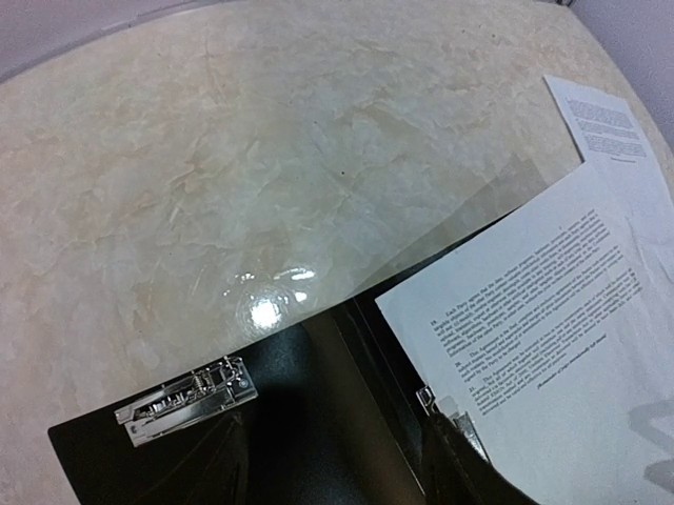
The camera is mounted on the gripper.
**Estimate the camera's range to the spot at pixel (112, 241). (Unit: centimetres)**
Close to 23.3 cm.

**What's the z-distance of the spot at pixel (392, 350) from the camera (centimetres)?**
23.9 cm from the camera.

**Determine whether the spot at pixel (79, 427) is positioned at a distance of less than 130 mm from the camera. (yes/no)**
no

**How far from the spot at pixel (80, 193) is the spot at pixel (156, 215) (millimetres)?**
Straight line: 76 mm.

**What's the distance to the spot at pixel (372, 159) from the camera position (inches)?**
11.4 in, roughly.

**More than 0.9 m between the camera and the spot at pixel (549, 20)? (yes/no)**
no

